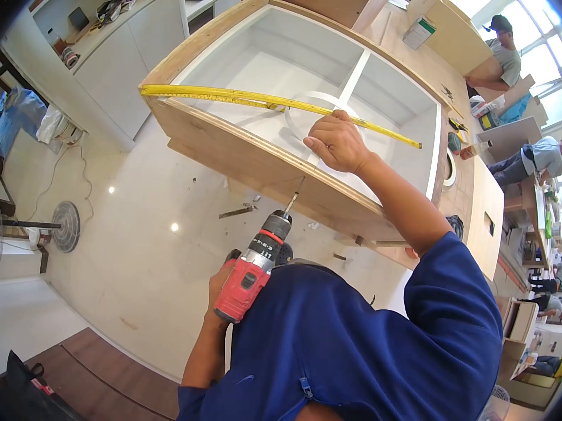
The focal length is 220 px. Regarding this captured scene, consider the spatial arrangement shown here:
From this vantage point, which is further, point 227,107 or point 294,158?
point 227,107

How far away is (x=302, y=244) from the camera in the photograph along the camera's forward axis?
55.47 inches

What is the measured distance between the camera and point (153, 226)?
1239mm

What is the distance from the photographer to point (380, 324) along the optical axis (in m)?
0.222

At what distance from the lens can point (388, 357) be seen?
6.45 inches

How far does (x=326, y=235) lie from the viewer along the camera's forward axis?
4.611 feet

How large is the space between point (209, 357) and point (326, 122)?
498 mm

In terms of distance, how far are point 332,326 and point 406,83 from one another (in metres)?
0.680

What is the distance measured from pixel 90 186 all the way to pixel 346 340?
70.80 inches

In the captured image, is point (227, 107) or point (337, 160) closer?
point (337, 160)

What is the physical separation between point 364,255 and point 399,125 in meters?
0.915

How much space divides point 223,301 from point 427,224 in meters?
0.339

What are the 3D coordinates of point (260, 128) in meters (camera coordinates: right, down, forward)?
(-0.060, -0.234, 0.589)

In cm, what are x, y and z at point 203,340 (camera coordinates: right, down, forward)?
(-15.1, 25.0, 34.2)

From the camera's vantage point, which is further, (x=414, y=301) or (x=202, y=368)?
(x=202, y=368)

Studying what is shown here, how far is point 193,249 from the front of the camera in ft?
4.124

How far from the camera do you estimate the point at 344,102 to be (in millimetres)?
406

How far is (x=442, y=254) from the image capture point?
0.248 m

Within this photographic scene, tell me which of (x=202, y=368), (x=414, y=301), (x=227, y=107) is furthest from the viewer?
(x=227, y=107)

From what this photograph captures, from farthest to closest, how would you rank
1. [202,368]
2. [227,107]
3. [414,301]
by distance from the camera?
1. [227,107]
2. [202,368]
3. [414,301]

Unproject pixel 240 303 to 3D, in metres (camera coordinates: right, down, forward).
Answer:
(-0.059, 0.135, 0.291)

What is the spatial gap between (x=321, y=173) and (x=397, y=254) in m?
0.448

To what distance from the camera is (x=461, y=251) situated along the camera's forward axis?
0.229 m
